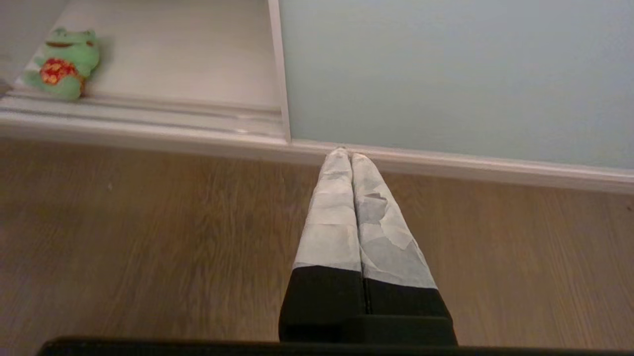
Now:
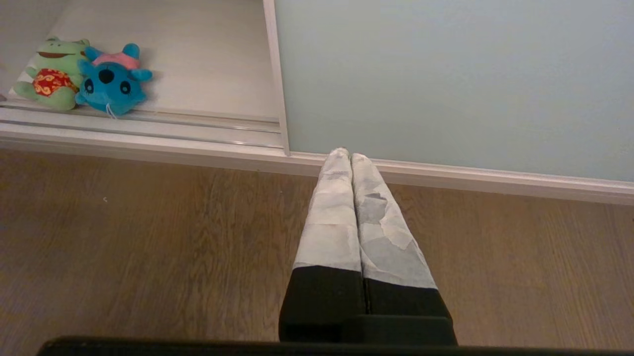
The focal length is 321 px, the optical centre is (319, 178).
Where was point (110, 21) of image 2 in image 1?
[114, 13]
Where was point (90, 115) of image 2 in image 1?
[95, 104]
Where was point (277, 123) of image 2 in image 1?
[279, 113]
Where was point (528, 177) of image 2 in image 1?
[526, 165]
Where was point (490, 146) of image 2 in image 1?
[488, 133]
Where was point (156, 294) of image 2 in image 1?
[160, 278]
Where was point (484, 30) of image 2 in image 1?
[481, 14]
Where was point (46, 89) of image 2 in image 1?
[53, 77]
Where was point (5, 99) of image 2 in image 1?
[11, 88]
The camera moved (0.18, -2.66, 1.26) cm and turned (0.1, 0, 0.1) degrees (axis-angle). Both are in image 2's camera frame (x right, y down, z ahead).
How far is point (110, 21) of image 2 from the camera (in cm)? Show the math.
Match in image 1: (114, 13)
Lens distortion: small
With the camera's turn undone = (114, 13) rotated by (-0.1, 0, -0.1) degrees = (114, 14)
Disparity in y = 14 − 21 = -7 px, too small to triangulate
Depth by eye ≈ 85.1 cm
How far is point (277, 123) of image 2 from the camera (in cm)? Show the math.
Match in image 1: (279, 113)
Lens distortion: small
With the camera's turn undone = (279, 113) rotated by (-0.1, 0, -0.1) degrees = (279, 114)
Disparity in y = 114 − 123 = -9 px, too small to triangulate
Depth by eye ≈ 74.6 cm
